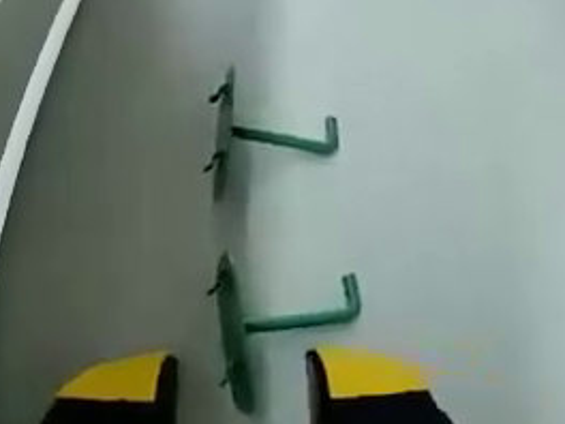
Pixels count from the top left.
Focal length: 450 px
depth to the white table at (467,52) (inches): 7.1
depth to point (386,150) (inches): 6.3
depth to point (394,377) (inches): 3.4
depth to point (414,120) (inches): 6.5
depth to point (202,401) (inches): 5.0
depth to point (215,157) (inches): 6.0
